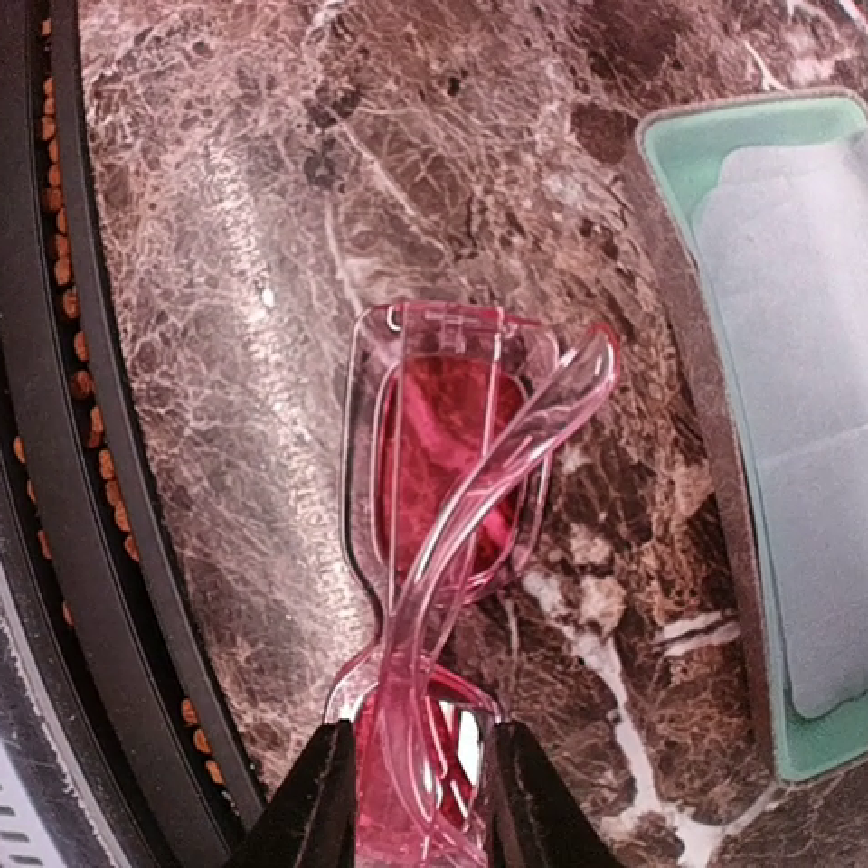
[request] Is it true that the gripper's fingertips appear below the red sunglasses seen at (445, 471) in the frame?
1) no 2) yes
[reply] 2)
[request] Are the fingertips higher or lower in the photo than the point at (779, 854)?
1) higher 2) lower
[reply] 1)
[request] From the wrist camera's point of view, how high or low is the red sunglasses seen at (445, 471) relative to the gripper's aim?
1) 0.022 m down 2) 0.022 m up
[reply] 2)
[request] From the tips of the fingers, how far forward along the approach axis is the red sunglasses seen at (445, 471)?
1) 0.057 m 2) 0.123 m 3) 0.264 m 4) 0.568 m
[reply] 1)
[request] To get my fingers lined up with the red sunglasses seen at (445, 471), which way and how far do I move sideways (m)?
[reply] 0.005 m right
